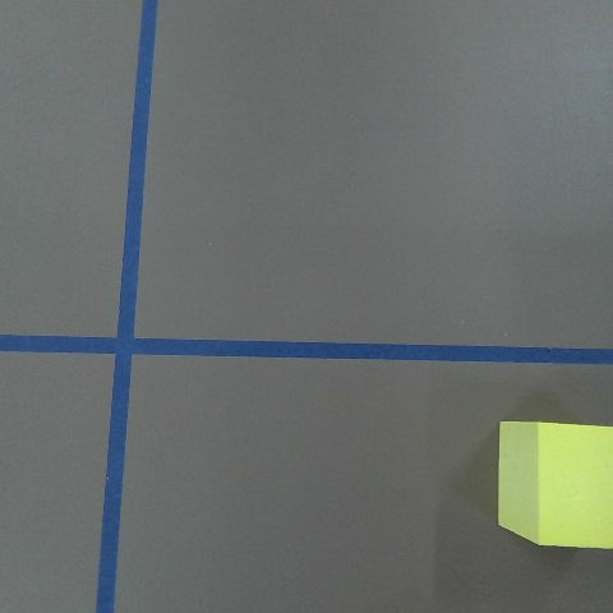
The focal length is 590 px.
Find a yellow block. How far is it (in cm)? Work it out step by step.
Position in the image: (575, 482)
Endpoints: (573, 545), (578, 425)
Size in pixels = sqrt((578 - 573)^2 + (545 - 425)^2) = 120 px
Real size: about 6.1 cm
Distance = focal length * real size / size in pixels = 590 * 6.1 / 120 = 30.0 cm
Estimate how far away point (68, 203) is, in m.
0.380
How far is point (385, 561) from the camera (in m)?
0.357
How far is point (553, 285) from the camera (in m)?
0.389
